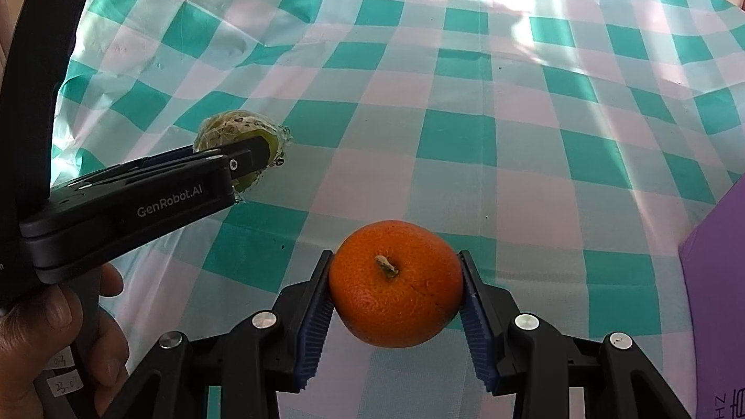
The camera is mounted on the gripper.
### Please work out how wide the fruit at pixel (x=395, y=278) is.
Roughly 0.041 metres

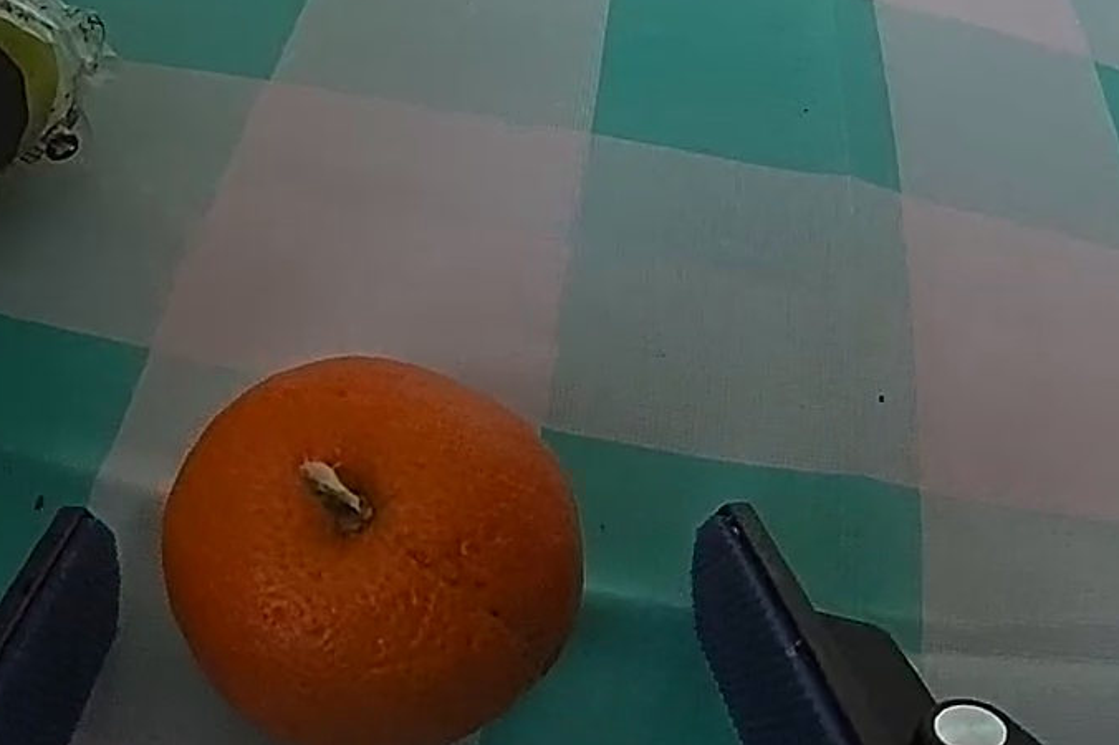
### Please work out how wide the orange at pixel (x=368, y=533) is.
Roughly 0.042 metres

